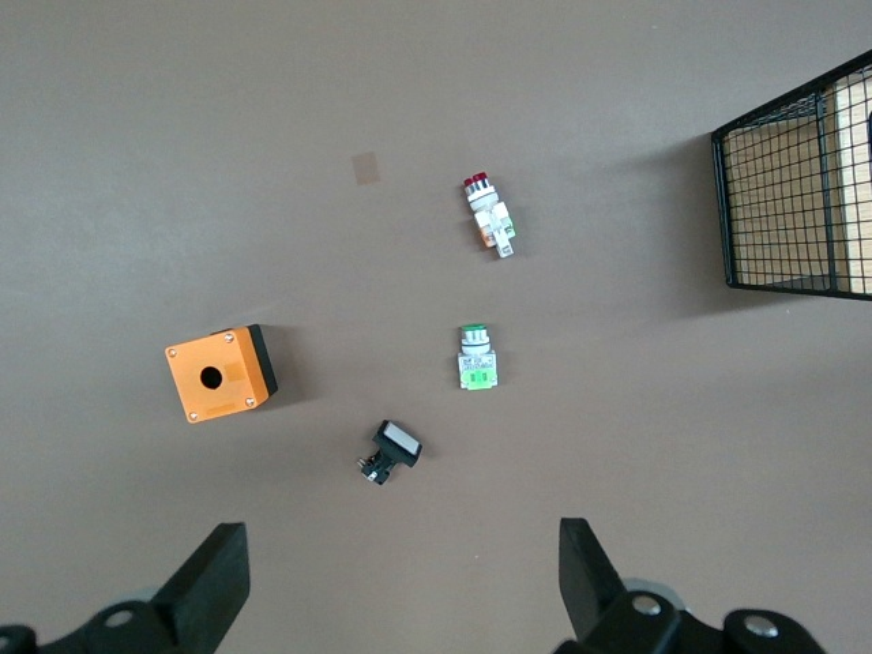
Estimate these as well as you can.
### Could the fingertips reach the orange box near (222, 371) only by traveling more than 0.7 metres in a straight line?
no

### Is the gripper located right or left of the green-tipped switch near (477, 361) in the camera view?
left

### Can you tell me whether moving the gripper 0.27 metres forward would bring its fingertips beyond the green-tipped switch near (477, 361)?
no

